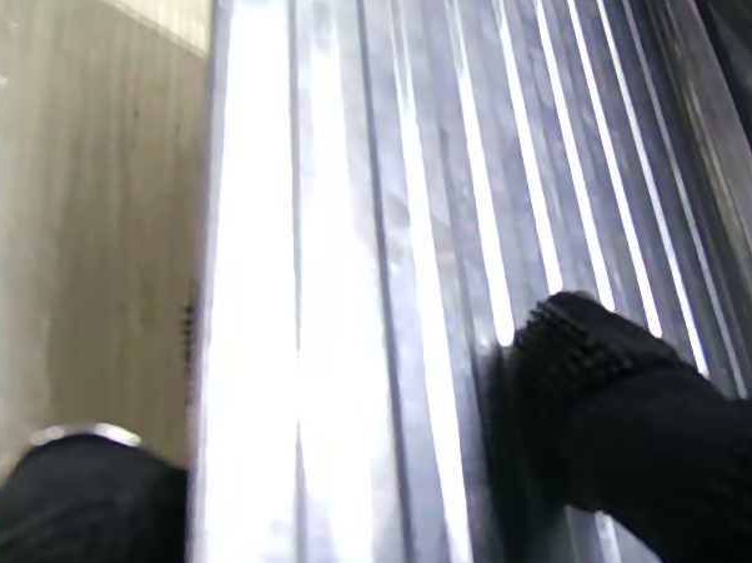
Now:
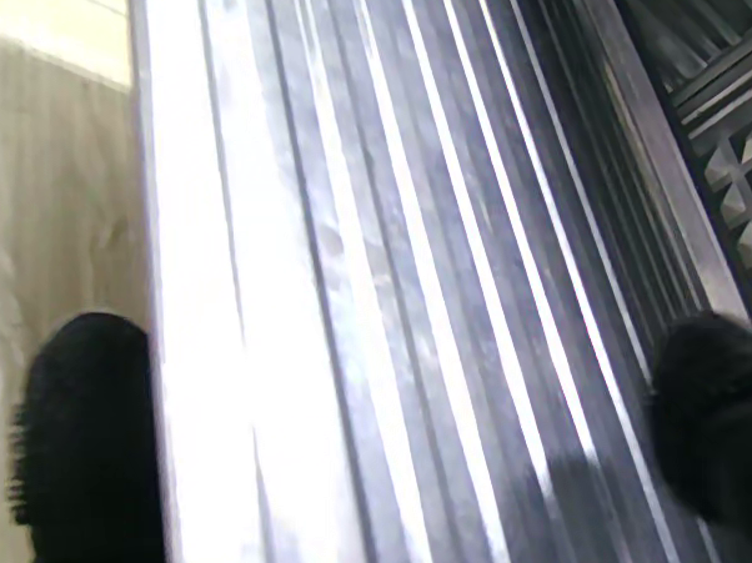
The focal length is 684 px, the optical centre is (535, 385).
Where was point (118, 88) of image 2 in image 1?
hidden
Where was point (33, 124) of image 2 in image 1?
[165, 103]
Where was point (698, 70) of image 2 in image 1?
out of view
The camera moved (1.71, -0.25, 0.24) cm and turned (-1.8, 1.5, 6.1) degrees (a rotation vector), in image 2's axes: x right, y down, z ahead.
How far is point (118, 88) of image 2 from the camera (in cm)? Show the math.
Match in image 1: hidden, so can't triangulate
Depth ≈ 18.8 cm
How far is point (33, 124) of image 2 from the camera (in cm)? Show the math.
Match in image 1: (165, 103)
Lens distortion: small
Corrected for the turn = (165, 103) rotated by (1.8, -1.5, -6.1) degrees = (107, 116)
Parallax in x = 107 − 33 = 74 px
Pixels from centre = 107 − 535 = -428 px
Depth = (focal length × move right − pixels from centre × move ahead) ÷ parallax = (684 × 1.71 − (-428) × 0.24) ÷ 74 = (1169.64 − (-102.72)) ÷ 74 = 1272.36 ÷ 74 = 17.2 cm
